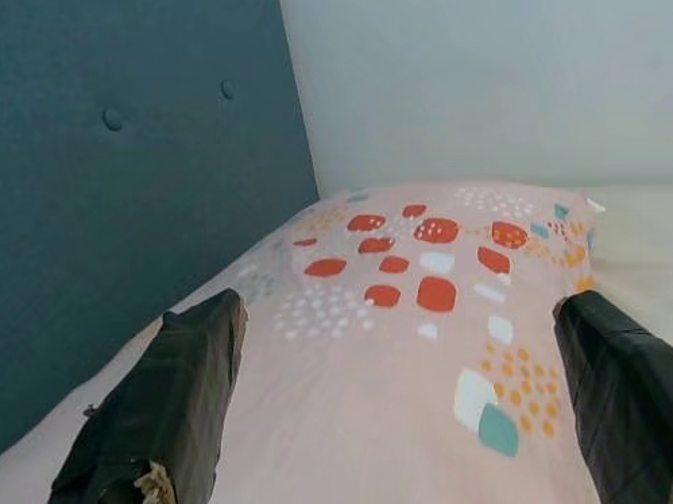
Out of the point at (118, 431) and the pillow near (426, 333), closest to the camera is the point at (118, 431).
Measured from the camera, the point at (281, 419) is twenty-eight centimetres away.
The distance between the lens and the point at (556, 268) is forty-three centimetres.
